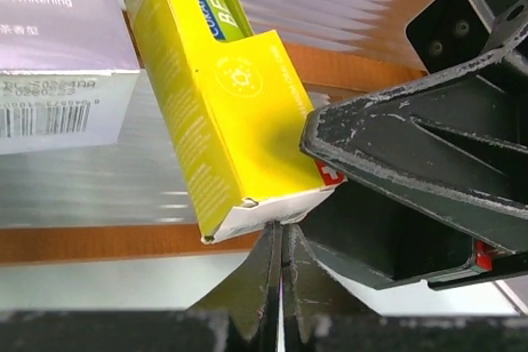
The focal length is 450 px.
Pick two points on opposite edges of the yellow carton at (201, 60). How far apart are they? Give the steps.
Physical size ~ 4.5 cm
Edge pixels: (150, 78), (276, 35)
Size in the image = sqrt((276 - 150)**2 + (78 - 35)**2) = 133 px
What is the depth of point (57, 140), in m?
0.13
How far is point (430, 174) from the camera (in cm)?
13.0
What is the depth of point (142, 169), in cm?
31.5
